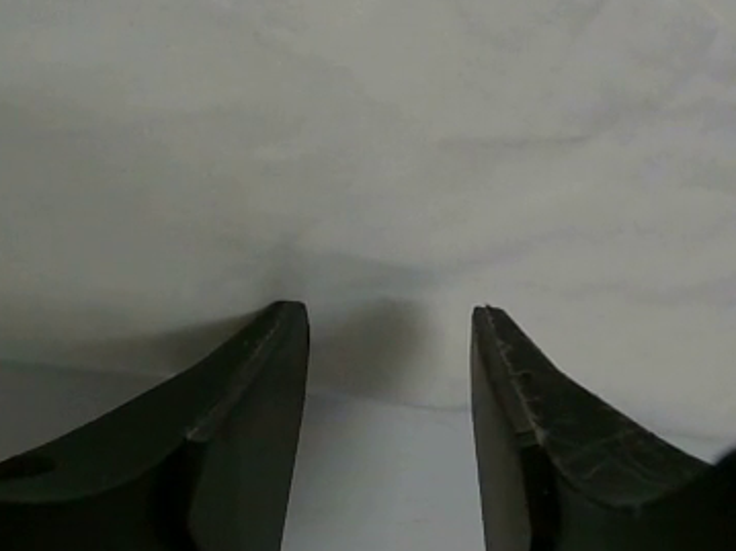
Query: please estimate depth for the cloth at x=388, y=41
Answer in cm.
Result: 14.0
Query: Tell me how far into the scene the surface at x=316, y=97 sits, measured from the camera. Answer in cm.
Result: 13.7
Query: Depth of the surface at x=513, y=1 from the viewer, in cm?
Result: 15.1
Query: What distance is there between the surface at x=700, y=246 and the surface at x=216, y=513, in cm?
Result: 16.3
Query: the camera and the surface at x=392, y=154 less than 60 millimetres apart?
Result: Nope.
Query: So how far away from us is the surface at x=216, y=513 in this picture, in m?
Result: 0.089
